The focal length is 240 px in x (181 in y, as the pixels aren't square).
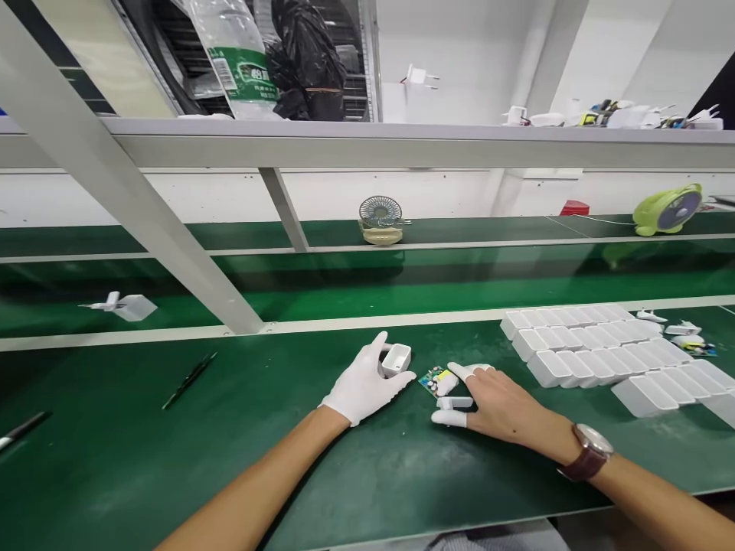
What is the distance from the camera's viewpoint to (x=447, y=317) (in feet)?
1.463

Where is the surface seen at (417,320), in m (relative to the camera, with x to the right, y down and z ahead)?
(0.097, 0.113, 0.449)

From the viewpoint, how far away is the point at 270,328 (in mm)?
572

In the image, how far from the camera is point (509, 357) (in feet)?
1.362

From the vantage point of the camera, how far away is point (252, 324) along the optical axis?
1.835 feet

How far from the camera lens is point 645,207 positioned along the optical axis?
84.1 cm

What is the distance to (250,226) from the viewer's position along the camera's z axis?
1.625 metres

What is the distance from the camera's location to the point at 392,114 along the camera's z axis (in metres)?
1.969

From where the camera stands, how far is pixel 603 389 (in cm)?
33.9

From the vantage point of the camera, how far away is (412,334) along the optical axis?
0.504 m

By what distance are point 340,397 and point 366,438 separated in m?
0.084

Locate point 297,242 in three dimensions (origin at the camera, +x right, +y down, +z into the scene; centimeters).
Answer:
(-23.4, -15.1, 89.7)

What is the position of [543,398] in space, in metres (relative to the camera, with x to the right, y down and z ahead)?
(0.289, 0.272, 0.346)

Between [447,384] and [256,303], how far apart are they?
1.724ft

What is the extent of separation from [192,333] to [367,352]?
43.0 centimetres
